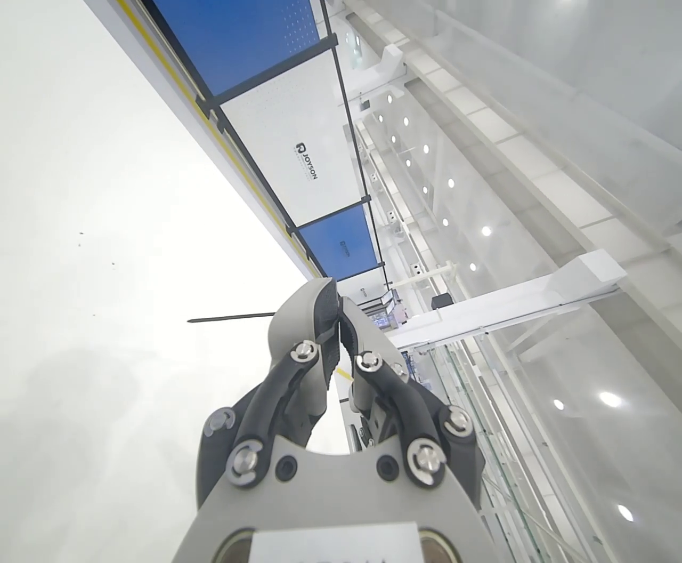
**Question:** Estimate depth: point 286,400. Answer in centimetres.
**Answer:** 8.0

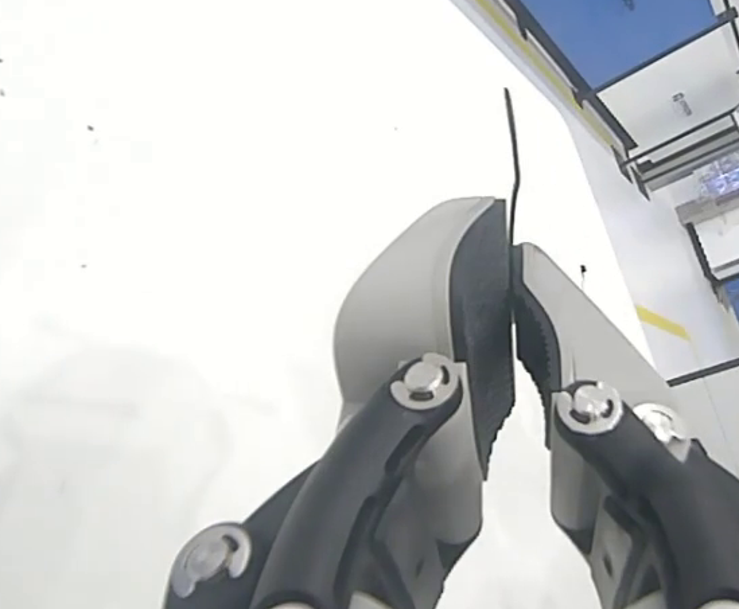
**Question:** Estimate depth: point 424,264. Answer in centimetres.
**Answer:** 11.1

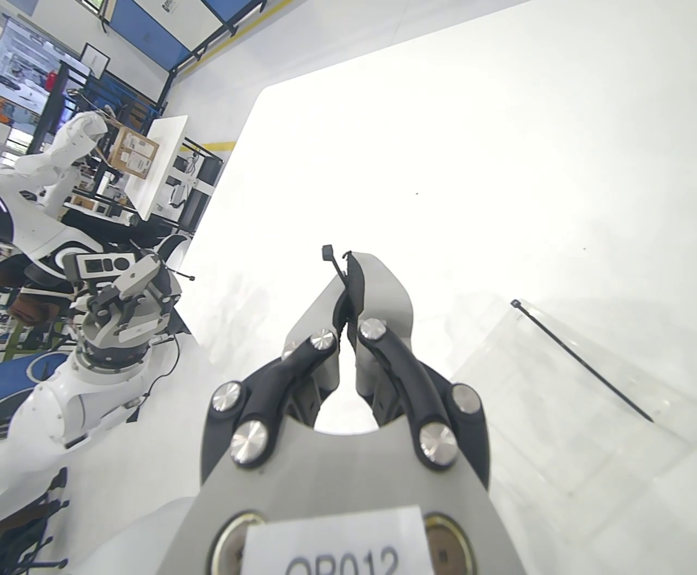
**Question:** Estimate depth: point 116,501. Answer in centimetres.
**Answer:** 207.4

